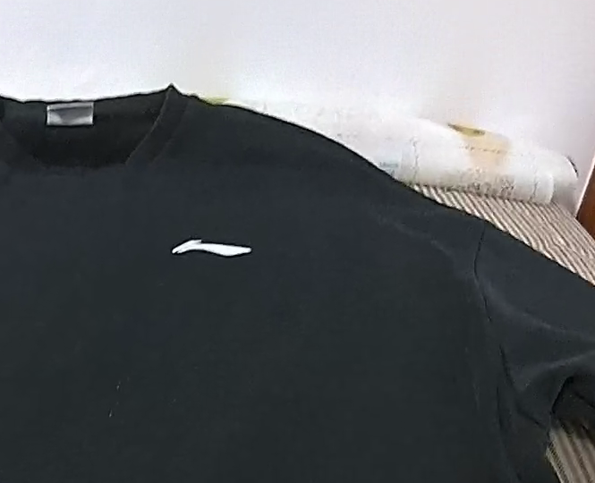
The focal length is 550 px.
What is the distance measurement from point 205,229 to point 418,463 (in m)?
0.197

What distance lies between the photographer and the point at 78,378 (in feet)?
0.736

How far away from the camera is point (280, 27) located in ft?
1.535

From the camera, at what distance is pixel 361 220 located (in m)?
0.373

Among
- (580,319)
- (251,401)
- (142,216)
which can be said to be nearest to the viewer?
(251,401)

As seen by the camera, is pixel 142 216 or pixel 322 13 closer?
pixel 142 216

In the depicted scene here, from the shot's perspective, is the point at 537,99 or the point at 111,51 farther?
the point at 537,99

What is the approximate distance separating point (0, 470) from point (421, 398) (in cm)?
18.2

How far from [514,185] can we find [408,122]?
0.109 m

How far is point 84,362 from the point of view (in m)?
0.233

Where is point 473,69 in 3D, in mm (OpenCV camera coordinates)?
(175, -170, 505)

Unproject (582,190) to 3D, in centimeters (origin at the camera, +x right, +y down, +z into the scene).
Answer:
(33.0, -7.0, 58.0)

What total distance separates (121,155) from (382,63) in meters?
0.251

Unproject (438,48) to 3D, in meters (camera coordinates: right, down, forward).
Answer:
(0.138, -0.183, 0.492)

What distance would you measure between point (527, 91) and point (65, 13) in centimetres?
43.8

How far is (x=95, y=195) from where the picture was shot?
364mm

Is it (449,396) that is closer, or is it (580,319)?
(449,396)

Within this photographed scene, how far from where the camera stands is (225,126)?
0.420 metres

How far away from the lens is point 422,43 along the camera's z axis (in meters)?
0.488

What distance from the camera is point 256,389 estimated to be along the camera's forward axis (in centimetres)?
23.3

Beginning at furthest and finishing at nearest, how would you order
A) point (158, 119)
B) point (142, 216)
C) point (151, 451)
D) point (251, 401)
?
point (158, 119)
point (142, 216)
point (251, 401)
point (151, 451)

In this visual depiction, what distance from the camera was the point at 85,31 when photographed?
1.453 feet

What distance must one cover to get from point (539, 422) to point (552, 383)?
18 millimetres
